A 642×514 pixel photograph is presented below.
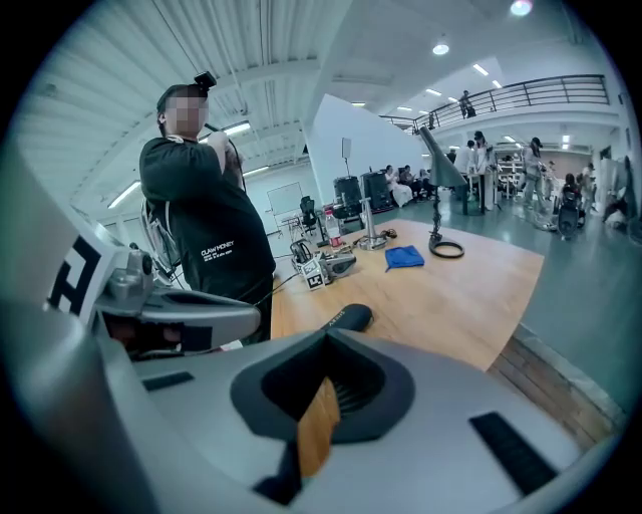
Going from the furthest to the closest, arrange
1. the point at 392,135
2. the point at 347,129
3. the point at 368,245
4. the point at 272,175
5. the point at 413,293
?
the point at 272,175 → the point at 392,135 → the point at 347,129 → the point at 368,245 → the point at 413,293

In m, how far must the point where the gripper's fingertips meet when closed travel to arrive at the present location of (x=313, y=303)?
0.392

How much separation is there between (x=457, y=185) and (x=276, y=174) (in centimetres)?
524.5

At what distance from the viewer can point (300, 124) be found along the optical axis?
2.980 m

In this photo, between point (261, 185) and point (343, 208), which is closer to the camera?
point (343, 208)

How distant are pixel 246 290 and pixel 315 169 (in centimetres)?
323.1

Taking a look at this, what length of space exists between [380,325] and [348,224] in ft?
10.424

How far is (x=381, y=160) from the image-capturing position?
360.1 centimetres

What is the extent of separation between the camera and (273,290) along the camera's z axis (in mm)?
615

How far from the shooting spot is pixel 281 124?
2.848 m

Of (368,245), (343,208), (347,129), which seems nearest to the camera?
(368,245)

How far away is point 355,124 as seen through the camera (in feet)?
9.816

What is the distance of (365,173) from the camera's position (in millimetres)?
3584

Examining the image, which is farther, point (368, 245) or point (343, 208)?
point (343, 208)

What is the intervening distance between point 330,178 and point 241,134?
93.95 inches

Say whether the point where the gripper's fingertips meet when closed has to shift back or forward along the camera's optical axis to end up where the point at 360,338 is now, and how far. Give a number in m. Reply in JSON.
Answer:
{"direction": "back", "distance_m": 0.019}

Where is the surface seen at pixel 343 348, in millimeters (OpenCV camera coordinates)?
(12, 57, 84)

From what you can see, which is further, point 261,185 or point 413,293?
point 261,185

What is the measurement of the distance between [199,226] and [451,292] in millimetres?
844

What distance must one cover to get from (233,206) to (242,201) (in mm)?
55

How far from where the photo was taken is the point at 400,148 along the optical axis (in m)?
3.646

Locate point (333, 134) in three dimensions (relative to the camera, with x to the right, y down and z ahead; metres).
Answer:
(0.230, -2.733, 2.879)

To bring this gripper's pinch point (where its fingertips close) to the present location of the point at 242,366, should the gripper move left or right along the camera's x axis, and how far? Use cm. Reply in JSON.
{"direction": "left", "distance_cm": 2.7}

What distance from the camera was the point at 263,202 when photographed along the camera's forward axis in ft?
15.389

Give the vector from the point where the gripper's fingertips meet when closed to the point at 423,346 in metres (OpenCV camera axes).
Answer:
(0.216, 0.138, 0.148)

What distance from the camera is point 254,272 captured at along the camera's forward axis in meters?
0.616

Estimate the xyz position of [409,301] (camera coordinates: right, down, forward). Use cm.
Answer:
(24.1, 12.9, 38.1)
